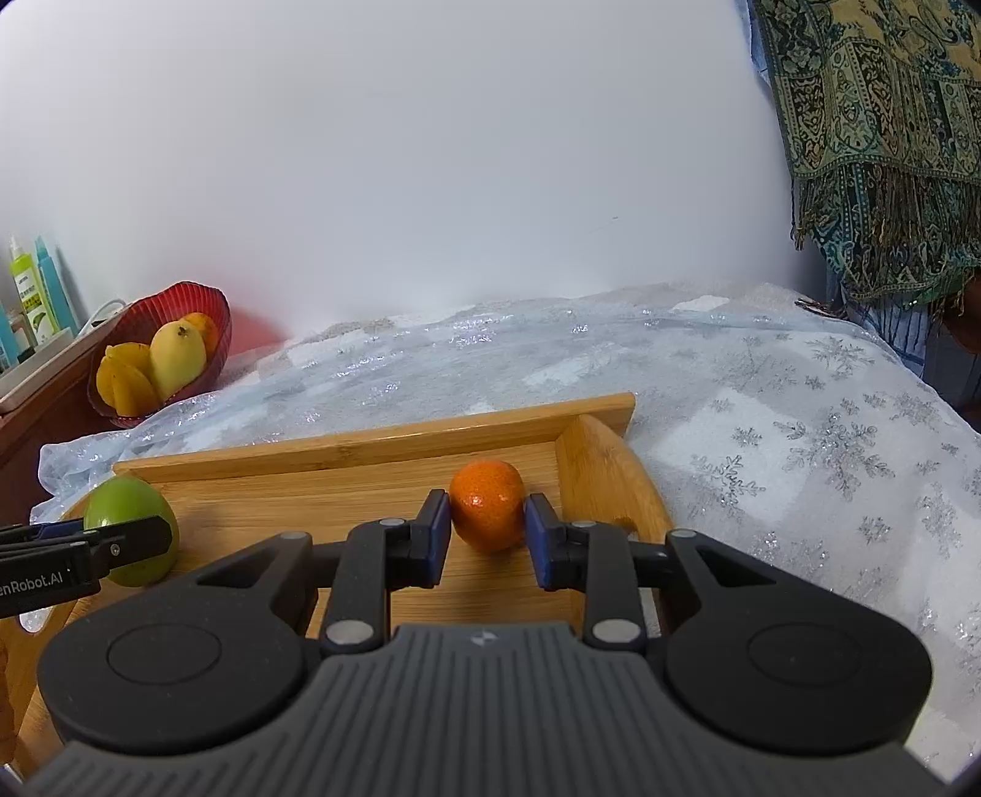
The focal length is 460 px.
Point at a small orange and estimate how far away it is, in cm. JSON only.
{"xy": [489, 512], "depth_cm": 14.4}
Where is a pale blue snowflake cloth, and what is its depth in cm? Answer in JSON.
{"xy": [797, 430], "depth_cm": 21.4}
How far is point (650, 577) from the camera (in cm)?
8.5
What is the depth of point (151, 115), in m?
0.428
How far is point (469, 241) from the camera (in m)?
0.525
